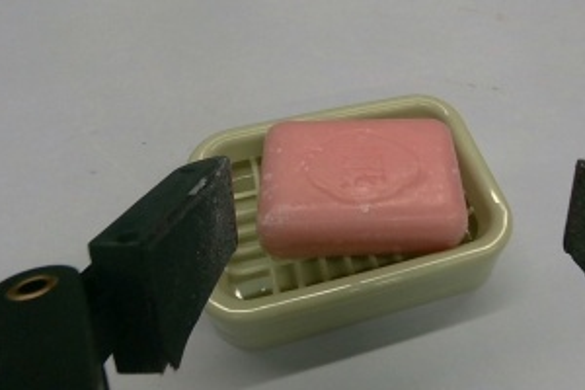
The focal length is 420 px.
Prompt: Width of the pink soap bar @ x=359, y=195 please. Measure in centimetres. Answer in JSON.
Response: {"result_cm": 5.2}

